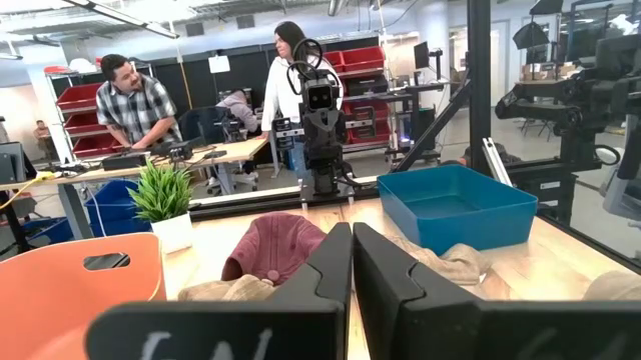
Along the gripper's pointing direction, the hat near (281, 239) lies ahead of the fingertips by 35.2 centimetres.
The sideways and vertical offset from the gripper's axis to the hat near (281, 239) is 7.6 centimetres to the left and 20.1 centimetres down.
